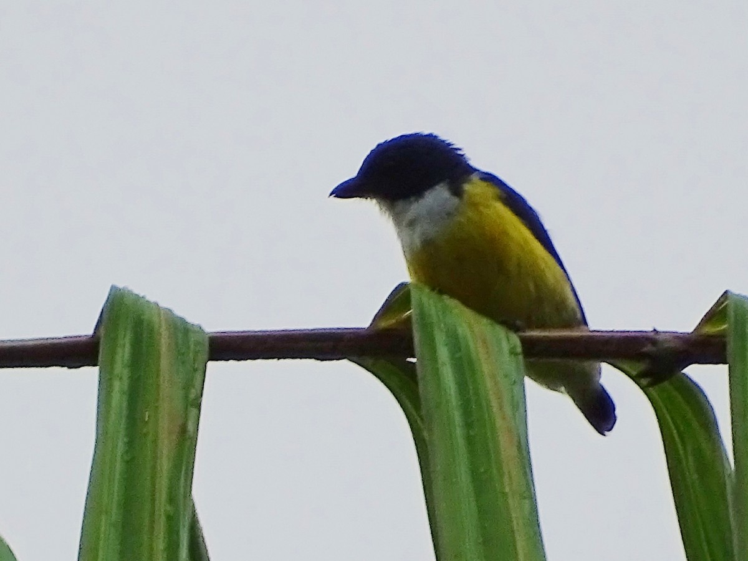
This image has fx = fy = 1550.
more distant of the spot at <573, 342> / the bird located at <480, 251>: The bird located at <480, 251>
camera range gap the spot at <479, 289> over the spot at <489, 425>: 13 centimetres
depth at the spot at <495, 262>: 33 centimetres
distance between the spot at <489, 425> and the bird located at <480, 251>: 14 centimetres
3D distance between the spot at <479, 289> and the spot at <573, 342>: 12 centimetres
